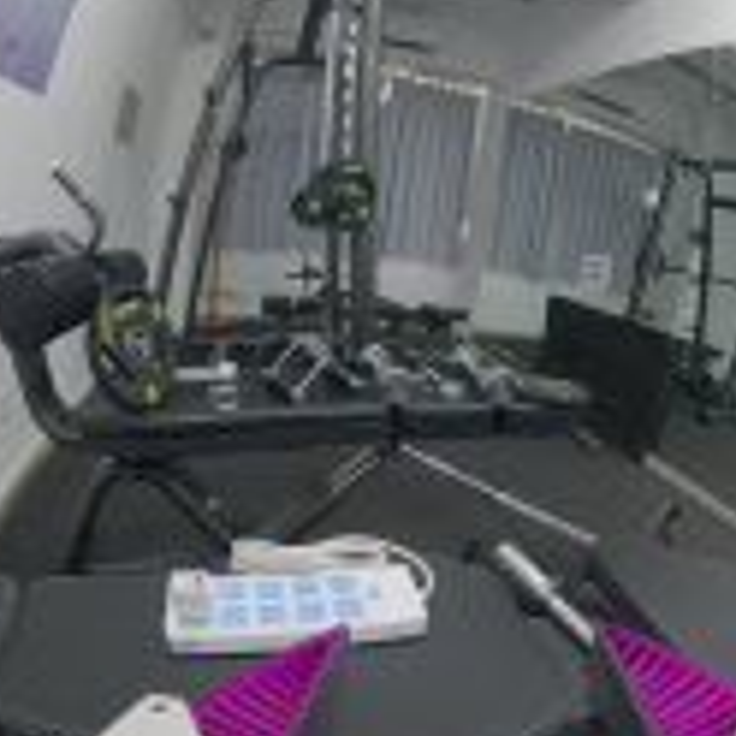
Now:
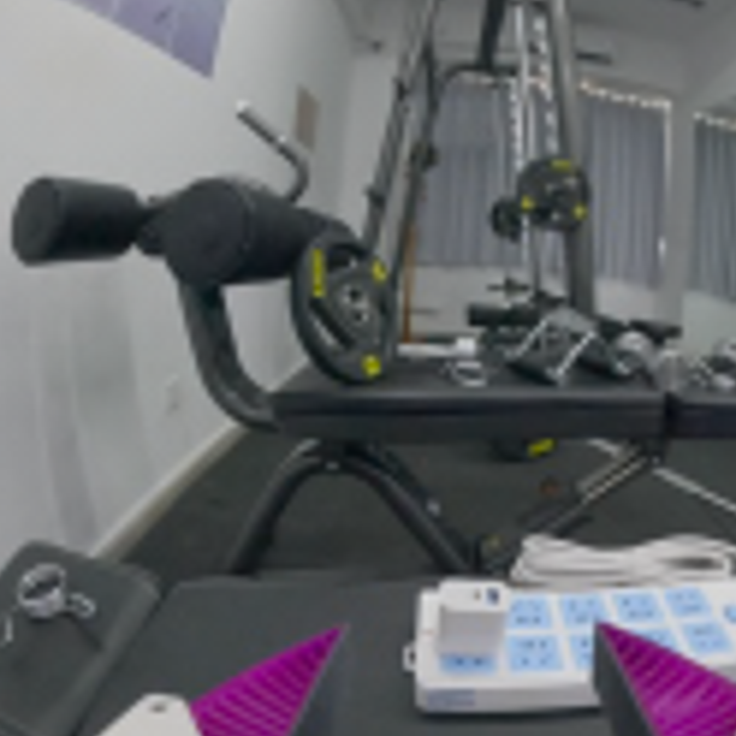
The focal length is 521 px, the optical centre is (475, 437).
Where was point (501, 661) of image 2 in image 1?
[214, 621]
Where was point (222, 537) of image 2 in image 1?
[53, 536]
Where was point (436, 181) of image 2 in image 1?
[246, 168]
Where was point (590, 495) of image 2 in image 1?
[338, 488]
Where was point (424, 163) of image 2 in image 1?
[235, 152]
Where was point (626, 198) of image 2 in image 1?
[430, 183]
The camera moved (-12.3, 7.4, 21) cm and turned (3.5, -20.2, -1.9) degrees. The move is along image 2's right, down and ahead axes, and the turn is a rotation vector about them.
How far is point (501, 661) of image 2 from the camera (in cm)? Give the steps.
Same point in image 1: (214, 621)
Lens distortion: too large to triangulate
Depth by eye ≈ 31.9 cm
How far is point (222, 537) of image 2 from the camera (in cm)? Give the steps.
Same point in image 1: (53, 536)
Lens distortion: too large to triangulate
Depth by eye ≈ 136.2 cm
